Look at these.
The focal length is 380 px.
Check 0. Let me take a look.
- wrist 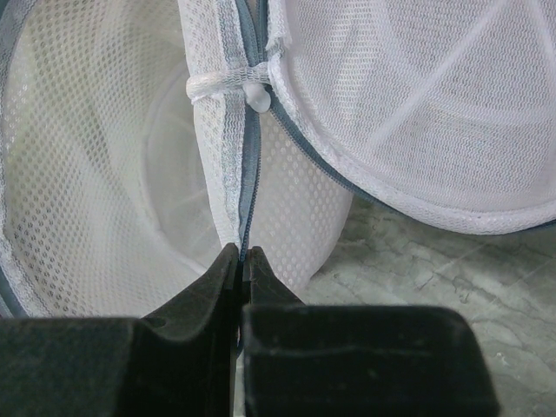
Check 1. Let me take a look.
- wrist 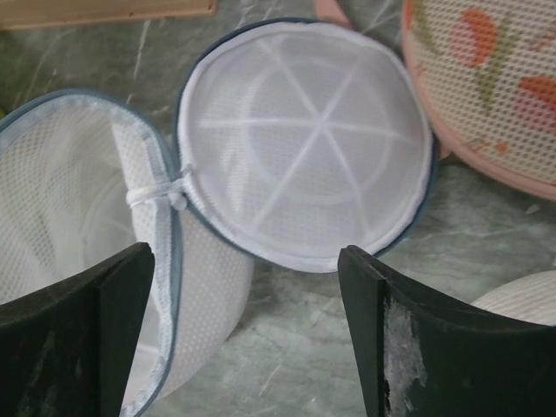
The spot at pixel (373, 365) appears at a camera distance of 11 cm.
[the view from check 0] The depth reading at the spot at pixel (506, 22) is 12 cm.
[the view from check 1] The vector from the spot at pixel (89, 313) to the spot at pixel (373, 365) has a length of 8 cm.
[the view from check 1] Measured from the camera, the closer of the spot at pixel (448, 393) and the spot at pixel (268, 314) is the spot at pixel (448, 393).
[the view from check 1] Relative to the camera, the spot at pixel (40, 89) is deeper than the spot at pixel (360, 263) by 25 cm.
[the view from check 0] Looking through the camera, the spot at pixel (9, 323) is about 3 cm away.
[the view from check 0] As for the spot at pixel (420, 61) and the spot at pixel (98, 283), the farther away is the spot at pixel (98, 283).
